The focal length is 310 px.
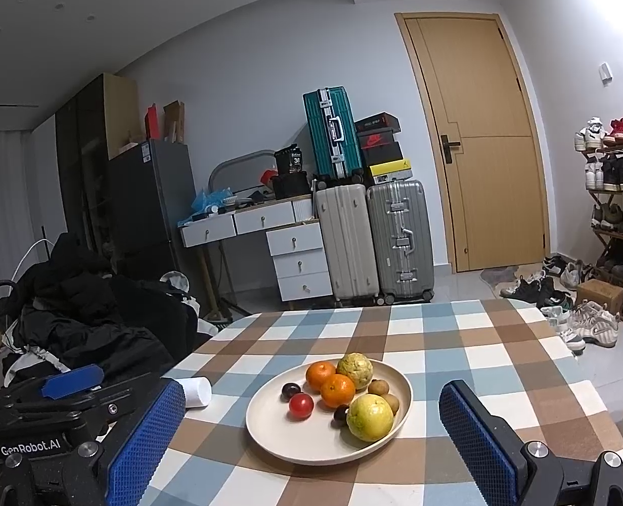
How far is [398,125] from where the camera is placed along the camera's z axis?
6.960 feet

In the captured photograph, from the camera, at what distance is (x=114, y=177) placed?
85.87 inches

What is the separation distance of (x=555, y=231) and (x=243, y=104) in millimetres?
2858

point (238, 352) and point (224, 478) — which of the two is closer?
point (224, 478)

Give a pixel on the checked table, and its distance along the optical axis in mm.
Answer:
(450,353), 435 mm

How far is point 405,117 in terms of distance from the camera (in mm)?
2225

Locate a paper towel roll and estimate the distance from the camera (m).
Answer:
(197, 391), 0.397 m

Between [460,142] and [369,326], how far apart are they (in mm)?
2176

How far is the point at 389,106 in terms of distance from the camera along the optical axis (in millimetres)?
2230

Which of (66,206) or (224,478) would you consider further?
(66,206)

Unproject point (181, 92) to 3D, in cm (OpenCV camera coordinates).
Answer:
(-121.1, -157.6, 249.7)

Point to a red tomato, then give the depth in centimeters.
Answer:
(301, 406), 34.3 centimeters

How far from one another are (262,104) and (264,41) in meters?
0.65

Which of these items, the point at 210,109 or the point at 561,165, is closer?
the point at 561,165

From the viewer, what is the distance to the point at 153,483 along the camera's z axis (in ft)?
0.82

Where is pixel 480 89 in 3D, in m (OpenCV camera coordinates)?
(1.363, -1.409, 2.035)

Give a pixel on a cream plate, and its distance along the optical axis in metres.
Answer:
[278, 433], 0.325 metres

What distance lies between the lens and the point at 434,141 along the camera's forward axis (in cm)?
222.1

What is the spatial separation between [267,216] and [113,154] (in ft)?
5.28

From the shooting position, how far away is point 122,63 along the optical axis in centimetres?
234.4

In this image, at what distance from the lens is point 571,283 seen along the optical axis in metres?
1.47
